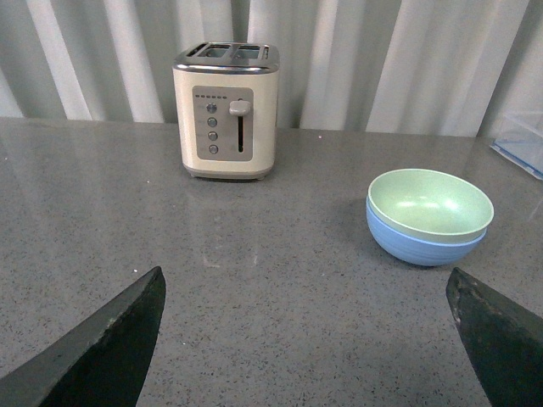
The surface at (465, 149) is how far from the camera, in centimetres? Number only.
71.6
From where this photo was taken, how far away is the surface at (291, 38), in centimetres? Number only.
68.7
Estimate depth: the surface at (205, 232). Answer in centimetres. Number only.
43.4
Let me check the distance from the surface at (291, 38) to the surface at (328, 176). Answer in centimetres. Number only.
31.6
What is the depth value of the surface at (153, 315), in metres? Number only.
0.090
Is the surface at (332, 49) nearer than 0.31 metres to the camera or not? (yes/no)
No.
